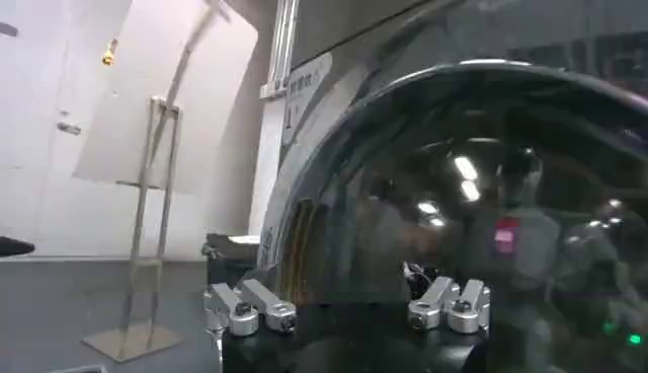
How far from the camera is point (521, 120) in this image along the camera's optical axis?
0.934 ft

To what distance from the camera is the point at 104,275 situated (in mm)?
2307

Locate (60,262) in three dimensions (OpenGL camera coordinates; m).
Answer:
(-2.043, -0.524, -2.529)

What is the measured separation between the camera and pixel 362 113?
0.38 metres

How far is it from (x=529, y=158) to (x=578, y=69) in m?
0.08

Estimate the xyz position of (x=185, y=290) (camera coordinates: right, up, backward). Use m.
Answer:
(-0.926, -0.631, -2.172)

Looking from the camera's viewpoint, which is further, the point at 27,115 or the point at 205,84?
the point at 27,115

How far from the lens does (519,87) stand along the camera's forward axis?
271 mm

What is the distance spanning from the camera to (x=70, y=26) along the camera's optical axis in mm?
2643

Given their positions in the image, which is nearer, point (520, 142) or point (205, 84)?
point (520, 142)

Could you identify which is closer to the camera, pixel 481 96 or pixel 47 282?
pixel 481 96

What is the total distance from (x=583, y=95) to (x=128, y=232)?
11.048 feet

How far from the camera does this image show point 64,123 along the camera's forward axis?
264.7cm

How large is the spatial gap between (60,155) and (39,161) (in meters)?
0.14

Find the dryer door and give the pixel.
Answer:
[486, 183]

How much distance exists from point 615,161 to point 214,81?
162.8 centimetres

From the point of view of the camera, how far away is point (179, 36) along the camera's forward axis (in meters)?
1.40

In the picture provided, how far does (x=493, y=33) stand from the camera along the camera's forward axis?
0.28 meters
